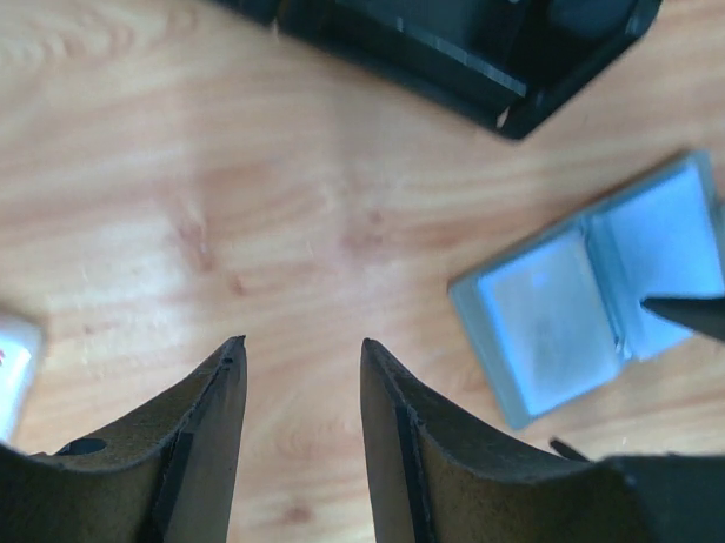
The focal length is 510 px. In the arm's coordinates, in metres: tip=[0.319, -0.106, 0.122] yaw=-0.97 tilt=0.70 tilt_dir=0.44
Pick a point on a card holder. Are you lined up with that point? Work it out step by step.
Card holder: pixel (559, 326)
Where the gripper would land, going straight down: (271, 276)
Offset right in the picture ≈ 0.159 m
Offset up in the picture ≈ -0.028 m
Picture right, in the arm's axes = (cos(yaw), sin(yaw)) = (cos(-0.97), sin(-0.97)) = (0.565, -0.825)
Picture up, in the arm's axes = (-sin(yaw), cos(yaw)) = (0.825, 0.565)
Move = offset right × picture right + offset up × picture up = 0.159 × (0.565, -0.825) + (-0.028) × (0.825, 0.565) = (0.067, -0.147) m
Goal = tip + move = (0.319, -0.106) + (0.067, -0.147) = (0.386, -0.253) m
Length of the move = √(0.067² + (-0.147)²) = 0.162 m
Lined up (within 0.02 m)? 0.162 ≥ 0.02, so no
